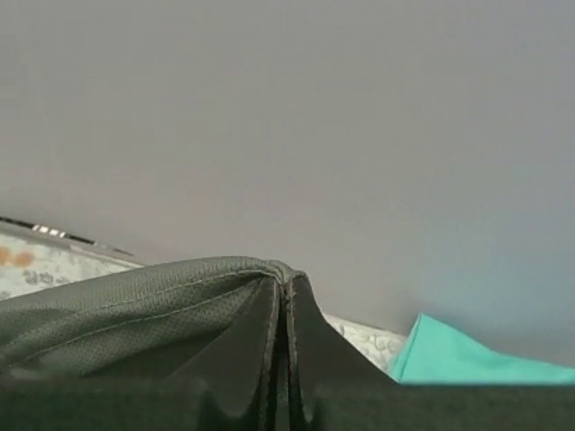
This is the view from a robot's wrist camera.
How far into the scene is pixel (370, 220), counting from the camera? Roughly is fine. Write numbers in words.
six hundred fifty-two millimetres
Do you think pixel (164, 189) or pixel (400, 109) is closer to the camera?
pixel (400, 109)
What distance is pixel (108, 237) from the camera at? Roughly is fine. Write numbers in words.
eight hundred twenty-five millimetres
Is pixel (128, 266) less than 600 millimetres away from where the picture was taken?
no
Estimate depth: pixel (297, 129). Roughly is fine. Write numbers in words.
five hundred ninety-two millimetres
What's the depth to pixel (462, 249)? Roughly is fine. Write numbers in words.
six hundred forty-three millimetres
